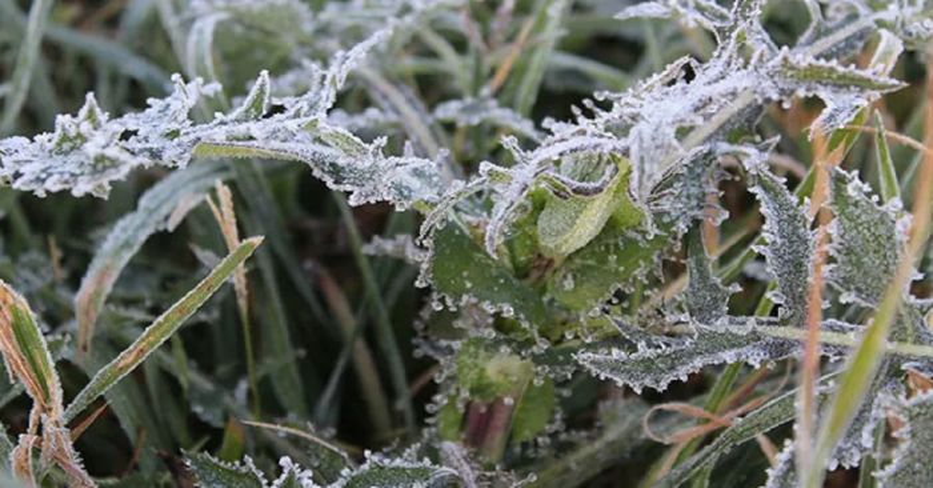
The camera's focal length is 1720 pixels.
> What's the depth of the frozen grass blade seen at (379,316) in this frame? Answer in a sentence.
The camera sees the frozen grass blade seen at (379,316) at a depth of 16.2 in.
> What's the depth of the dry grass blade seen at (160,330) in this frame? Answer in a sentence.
The camera sees the dry grass blade seen at (160,330) at a depth of 13.4 in.
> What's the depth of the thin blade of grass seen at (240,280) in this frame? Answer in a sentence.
The camera sees the thin blade of grass seen at (240,280) at a depth of 14.7 in.
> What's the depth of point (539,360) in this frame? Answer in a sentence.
The camera sees point (539,360) at a depth of 13.7 in.
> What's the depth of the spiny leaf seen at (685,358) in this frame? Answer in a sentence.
The camera sees the spiny leaf seen at (685,358) at a depth of 12.7 in.
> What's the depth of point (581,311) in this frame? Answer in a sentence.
The camera sees point (581,311) at a depth of 13.5 in.
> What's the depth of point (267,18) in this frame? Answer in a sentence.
The photo places point (267,18) at a depth of 17.4 in.
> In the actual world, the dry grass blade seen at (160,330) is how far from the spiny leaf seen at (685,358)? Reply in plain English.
Straight-line distance, the dry grass blade seen at (160,330) to the spiny leaf seen at (685,358): 4.1 in.
